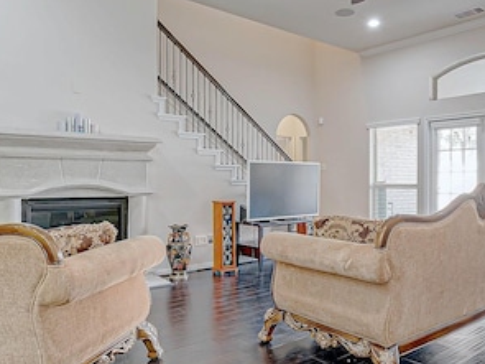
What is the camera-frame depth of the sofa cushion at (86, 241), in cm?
242.5
